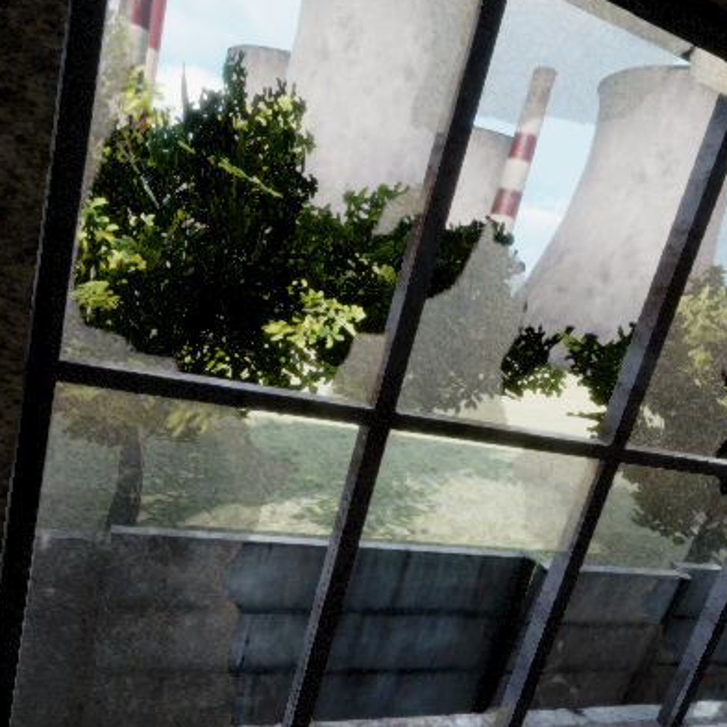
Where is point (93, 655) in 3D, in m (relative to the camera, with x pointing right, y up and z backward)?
(-3.13, -3.39, -6.47)

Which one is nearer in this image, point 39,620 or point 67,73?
point 67,73

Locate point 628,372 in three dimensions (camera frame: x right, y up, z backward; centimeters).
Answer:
(91, -4, -210)

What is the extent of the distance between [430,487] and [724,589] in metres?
19.9

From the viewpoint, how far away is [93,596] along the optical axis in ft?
20.1

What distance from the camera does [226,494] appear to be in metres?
16.8

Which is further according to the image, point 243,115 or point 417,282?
point 243,115

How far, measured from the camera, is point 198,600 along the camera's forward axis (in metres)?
6.78

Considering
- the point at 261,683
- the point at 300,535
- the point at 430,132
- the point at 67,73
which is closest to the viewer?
the point at 67,73

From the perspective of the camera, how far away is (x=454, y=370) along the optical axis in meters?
18.5

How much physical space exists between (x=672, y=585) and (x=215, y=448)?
14.9m

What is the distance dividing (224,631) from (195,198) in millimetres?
7943

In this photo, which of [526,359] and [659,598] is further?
[526,359]

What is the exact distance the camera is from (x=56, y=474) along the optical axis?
15298mm

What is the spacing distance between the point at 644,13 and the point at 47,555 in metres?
6.53

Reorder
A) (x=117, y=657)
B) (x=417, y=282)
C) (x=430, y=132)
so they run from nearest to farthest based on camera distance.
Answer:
(x=417, y=282), (x=117, y=657), (x=430, y=132)

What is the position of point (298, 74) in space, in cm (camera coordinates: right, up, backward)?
(-781, 3364, -7185)

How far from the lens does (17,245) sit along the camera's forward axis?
126 centimetres

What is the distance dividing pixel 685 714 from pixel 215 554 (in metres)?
5.21

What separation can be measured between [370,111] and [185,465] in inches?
2348

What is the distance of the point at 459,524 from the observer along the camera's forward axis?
63.0 feet

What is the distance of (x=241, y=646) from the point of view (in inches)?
281

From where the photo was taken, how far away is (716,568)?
10.1 meters
